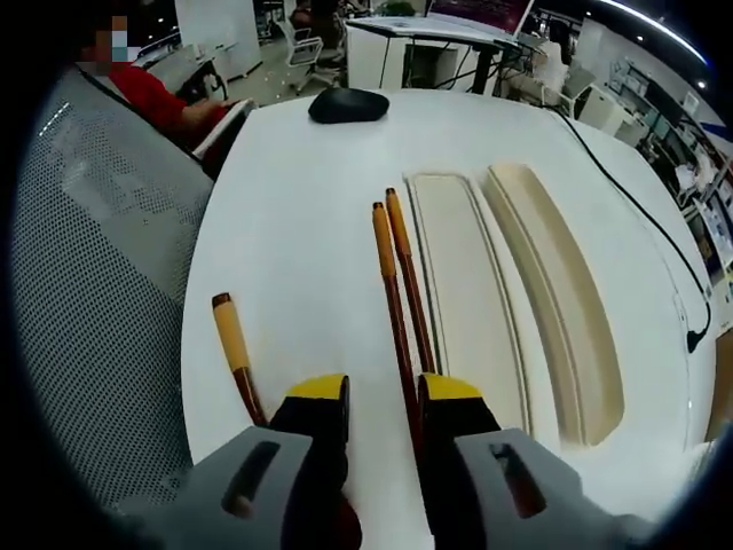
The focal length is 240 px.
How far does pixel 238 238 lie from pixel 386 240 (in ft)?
0.386

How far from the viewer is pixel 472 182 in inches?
7.94

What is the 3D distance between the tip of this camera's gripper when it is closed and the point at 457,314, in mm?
48

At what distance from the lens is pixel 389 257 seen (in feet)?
0.526

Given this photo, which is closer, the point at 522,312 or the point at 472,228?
the point at 522,312

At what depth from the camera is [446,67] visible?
4.798 ft

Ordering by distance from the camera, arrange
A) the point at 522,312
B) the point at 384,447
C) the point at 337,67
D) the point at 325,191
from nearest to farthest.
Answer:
1. the point at 384,447
2. the point at 522,312
3. the point at 325,191
4. the point at 337,67

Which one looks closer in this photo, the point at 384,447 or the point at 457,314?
the point at 384,447

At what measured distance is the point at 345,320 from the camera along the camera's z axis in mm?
142

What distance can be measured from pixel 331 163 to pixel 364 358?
0.175m

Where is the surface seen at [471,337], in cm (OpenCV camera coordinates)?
(5.6, 4.3, 13.7)

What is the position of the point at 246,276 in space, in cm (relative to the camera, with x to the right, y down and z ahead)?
(-9.4, 0.7, 15.4)

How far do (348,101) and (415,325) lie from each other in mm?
261

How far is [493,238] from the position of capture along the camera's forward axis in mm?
172

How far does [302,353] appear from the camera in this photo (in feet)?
0.431

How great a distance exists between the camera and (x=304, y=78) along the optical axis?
2175mm

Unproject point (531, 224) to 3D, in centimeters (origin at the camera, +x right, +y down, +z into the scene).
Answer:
(12.1, -3.4, 16.2)

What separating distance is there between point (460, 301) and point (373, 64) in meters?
1.977

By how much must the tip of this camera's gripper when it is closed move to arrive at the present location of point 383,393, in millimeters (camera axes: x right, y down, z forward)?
(-9, 15, -6)

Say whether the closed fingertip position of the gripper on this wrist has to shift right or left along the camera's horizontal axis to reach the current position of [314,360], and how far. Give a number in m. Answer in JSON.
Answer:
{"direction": "left", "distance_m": 0.049}

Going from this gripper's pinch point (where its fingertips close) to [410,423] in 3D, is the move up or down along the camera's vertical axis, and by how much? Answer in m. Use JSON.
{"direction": "down", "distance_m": 0.030}

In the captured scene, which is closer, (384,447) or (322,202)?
(384,447)

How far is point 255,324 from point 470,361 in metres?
0.135

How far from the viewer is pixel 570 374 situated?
4.26 inches

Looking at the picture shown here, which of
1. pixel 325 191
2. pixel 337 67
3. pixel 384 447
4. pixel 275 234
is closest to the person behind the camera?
pixel 384 447

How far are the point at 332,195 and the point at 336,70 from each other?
305.5cm

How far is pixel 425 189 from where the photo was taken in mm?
195
